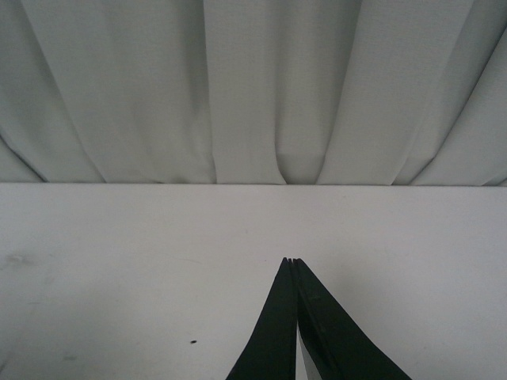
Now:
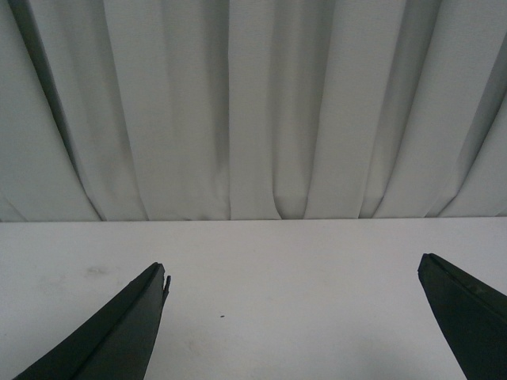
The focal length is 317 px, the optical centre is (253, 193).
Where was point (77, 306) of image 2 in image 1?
out of view
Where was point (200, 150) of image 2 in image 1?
[162, 81]
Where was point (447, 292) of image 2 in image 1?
on the gripper
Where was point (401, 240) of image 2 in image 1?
[453, 219]
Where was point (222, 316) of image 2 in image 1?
[193, 341]
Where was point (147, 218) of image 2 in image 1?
[103, 180]
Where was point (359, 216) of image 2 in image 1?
[393, 182]
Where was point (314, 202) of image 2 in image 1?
[334, 163]
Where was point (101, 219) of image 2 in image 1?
[40, 180]
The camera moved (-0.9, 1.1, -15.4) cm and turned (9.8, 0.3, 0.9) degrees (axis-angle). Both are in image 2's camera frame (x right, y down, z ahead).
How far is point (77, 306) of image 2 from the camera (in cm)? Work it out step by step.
Match in image 1: out of view, so can't triangulate
Estimated depth ≈ 39.7 cm
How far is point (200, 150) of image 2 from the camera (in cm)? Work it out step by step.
Match in image 1: (162, 81)
Lens distortion: small
Without the rotation = (162, 81) rotated by (-9.8, -0.3, -0.9) degrees = (163, 140)
Shift in x = 163 - 200 = -37 px
Pixels from centre = 163 - 253 = -90 px
Depth = (focal length * move right - pixels from centre * move ahead) / shift = (317 * (-0.9) - (-90) * (-15.4)) / (-37) = (-285.3 - 1386) / (-37) = -1671.3 / (-37) = 45.2 cm
